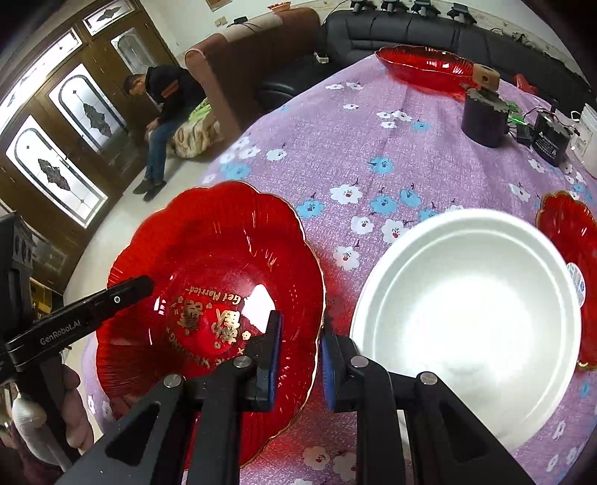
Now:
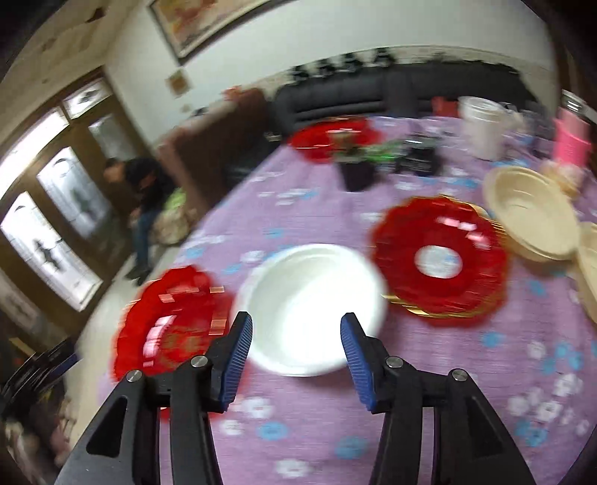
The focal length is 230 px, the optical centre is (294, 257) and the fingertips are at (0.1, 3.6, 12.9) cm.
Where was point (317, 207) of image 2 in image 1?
[439, 147]
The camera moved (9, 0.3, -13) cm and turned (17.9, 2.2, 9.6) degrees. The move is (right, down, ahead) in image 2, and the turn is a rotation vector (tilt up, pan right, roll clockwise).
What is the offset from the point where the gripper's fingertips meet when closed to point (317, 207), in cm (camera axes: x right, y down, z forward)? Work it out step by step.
Same point in image 1: (439, 147)
Lens distortion: too large to triangulate
Depth ≈ 34.6 cm
Right of the camera ≈ 3.5 cm
Down from the camera ≈ -7.7 cm
From the fingertips = (right, down, depth) − fingertips = (3.5, -7.7, 34.6) − (0.1, 3.6, 12.9) = (3.4, -11.3, 21.7) cm
If I closed now, would that point be between the fingertips? no
